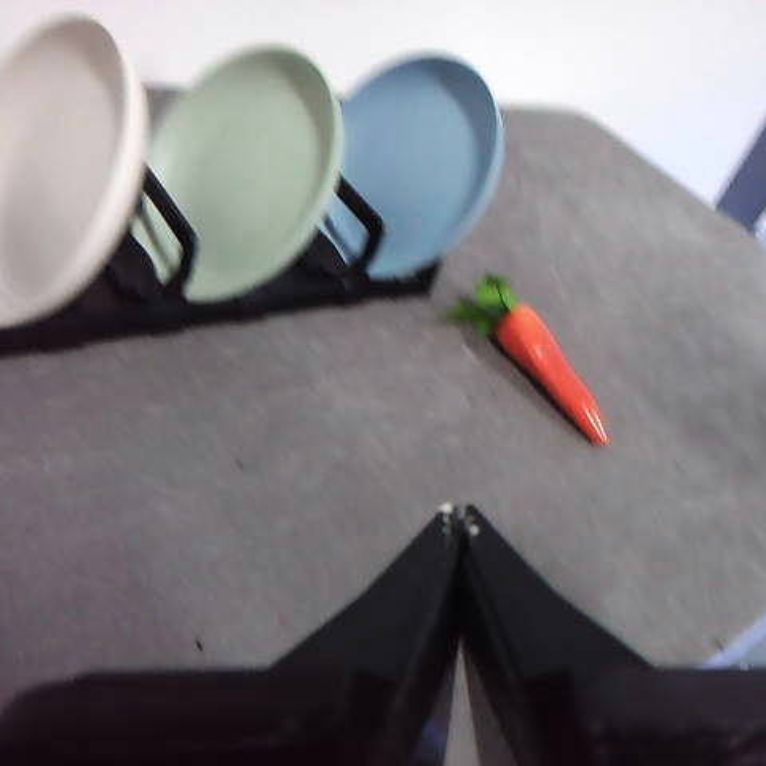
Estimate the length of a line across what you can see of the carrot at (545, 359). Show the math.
Real span ≈ 14.6 cm
Opposite edges: (473, 295), (596, 404)
Span in the image = sqrt((596 - 473)^2 + (404 - 295)^2) = 164 px
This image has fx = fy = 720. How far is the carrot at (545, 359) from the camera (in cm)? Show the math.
Depth = focal length * real span / span in the image = 720 * 14.6 / 164 = 64.1 cm
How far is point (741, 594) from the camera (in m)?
0.52
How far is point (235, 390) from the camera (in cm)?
50.1
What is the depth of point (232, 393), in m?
0.50
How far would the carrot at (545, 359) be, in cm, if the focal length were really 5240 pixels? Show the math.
Depth = focal length * real span / span in the image = 5240 * 14.6 / 164 = 466.5 cm
